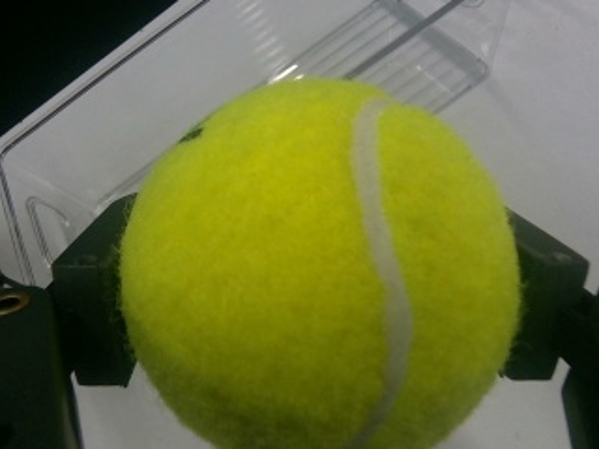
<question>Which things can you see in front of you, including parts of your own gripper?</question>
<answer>I can see a tennis ball, a clear plastic container, a whitish surface and the dark jaws of my gripper.</answer>
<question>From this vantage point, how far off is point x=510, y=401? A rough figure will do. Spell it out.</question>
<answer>one hundred seventy-nine millimetres</answer>
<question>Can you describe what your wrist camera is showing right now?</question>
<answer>A bright yellow-green tennis ball with a pale curved seam fills most of the view, between the dark jaws of my gripper. Behind it is a clear plastic container on a whitish surface. The top left corner of the view is very dark.</answer>
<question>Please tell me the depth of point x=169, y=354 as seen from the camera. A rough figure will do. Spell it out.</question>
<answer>fifty-eight millimetres</answer>
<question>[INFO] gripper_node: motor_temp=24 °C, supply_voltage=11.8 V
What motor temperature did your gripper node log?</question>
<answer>24 °C</answer>
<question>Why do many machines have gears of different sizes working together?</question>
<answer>Gears of different sizes let a machine trade speed for turning force, or the other way round.</answer>
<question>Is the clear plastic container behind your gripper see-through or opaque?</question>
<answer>See-through</answer>
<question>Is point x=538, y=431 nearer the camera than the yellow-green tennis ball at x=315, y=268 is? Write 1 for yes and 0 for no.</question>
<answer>0</answer>
